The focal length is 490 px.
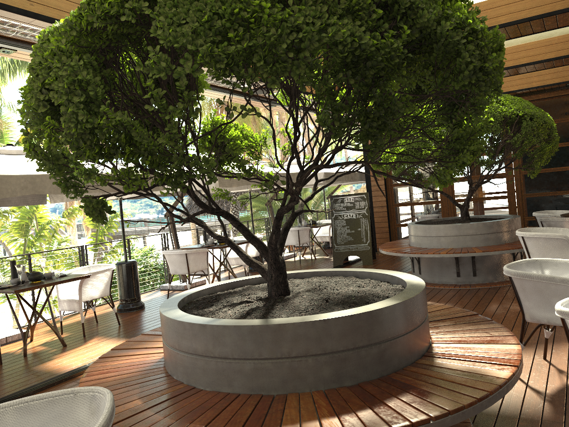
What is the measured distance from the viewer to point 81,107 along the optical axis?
183cm

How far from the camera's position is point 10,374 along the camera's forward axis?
4688 millimetres

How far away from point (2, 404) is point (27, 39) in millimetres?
3224

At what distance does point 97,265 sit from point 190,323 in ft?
14.9

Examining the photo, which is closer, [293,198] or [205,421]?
[205,421]

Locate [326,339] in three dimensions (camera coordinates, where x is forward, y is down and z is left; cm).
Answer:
(229, 63, -20)

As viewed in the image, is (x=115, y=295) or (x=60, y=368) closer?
(x=60, y=368)

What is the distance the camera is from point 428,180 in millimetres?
6614

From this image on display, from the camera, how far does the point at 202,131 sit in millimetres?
4091

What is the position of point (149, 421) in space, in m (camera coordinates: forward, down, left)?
(2.12, 0.94, 0.58)

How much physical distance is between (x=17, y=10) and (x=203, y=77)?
1433 mm

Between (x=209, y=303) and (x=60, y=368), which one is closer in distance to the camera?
(x=209, y=303)

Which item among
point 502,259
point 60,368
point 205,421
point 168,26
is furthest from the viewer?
point 502,259

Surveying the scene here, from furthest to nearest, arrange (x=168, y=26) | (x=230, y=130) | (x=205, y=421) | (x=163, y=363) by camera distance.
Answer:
(x=230, y=130) > (x=163, y=363) > (x=205, y=421) > (x=168, y=26)

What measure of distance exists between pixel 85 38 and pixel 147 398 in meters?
1.65

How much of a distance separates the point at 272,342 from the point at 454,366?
916mm

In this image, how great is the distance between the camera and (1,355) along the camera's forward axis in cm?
539

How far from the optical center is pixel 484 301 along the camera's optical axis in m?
5.81

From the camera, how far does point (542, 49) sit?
6.84 metres

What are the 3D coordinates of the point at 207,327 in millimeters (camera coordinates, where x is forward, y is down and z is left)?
(2398, 599, 375)

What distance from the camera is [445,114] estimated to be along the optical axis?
300 centimetres

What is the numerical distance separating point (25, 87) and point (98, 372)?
1616mm

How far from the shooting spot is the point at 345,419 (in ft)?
6.43
